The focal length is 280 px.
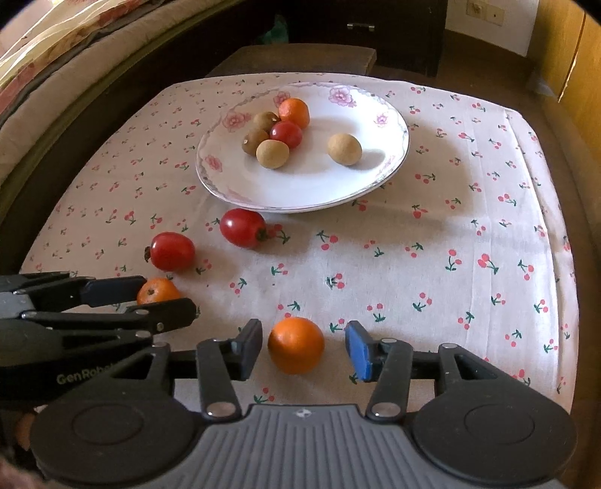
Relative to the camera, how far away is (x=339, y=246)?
20.0 centimetres

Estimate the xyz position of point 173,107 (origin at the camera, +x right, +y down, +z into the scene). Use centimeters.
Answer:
(-19.5, -23.2, 34.4)

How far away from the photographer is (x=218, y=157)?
238 mm

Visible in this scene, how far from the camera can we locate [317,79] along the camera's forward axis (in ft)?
1.03

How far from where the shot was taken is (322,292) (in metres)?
0.19

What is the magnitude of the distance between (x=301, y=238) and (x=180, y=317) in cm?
10.2

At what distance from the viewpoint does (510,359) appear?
0.14 meters

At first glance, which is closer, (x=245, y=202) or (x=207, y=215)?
(x=245, y=202)

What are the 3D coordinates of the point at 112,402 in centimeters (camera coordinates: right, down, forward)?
(-4.6, 3.4, 4.9)

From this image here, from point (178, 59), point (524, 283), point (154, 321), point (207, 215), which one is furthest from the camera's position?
point (178, 59)

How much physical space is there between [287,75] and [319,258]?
0.962 feet

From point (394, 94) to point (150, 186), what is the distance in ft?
0.99

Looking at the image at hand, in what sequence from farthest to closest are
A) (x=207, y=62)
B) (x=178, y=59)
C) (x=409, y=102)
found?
(x=207, y=62), (x=178, y=59), (x=409, y=102)

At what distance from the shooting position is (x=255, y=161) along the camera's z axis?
24.6cm

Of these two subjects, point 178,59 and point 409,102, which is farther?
point 178,59

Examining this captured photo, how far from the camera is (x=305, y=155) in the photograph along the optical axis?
0.794ft

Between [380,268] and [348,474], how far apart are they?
0.528 feet

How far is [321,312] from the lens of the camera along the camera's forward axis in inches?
7.12

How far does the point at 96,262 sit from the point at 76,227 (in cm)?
7.7

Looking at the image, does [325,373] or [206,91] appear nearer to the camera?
[325,373]

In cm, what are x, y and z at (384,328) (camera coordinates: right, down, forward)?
(5.2, 4.3, 17.0)

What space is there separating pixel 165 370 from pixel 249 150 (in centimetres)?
21.3

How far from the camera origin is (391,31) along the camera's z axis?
2.133ft
